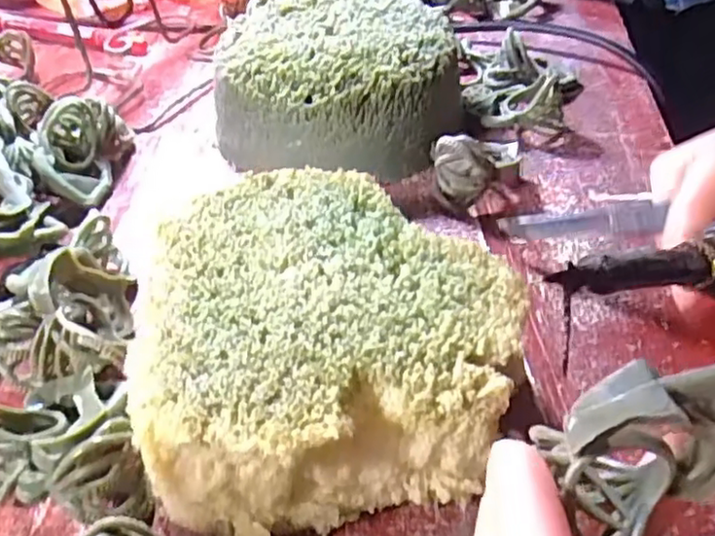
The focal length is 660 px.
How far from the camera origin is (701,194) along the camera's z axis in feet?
0.604

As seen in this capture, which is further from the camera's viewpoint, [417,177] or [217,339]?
[417,177]

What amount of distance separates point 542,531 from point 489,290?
0.233 ft

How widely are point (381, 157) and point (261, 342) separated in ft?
0.419

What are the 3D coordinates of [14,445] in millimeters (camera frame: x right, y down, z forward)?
(-85, 44, 163)

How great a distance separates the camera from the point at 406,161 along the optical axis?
271mm

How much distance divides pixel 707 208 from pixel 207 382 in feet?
0.472

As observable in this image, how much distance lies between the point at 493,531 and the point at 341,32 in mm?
217

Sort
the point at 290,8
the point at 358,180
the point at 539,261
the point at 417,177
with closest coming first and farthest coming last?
the point at 358,180, the point at 539,261, the point at 417,177, the point at 290,8

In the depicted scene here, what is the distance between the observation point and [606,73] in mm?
335

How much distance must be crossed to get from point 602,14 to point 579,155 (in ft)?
0.514

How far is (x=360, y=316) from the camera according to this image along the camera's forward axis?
164 millimetres

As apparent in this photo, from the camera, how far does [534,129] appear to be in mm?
292

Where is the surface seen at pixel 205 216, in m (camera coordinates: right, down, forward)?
(-0.045, -0.015, 0.195)

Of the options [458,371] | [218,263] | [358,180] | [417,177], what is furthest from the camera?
[417,177]

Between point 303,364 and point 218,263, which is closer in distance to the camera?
point 303,364

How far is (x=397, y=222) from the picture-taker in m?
0.190

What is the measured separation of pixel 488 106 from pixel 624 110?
0.066 meters

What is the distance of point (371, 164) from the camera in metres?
0.266

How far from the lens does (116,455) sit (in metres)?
0.160

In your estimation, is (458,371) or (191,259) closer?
(458,371)

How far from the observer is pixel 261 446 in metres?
0.139

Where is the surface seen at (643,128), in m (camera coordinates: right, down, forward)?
(0.129, -0.063, 0.296)
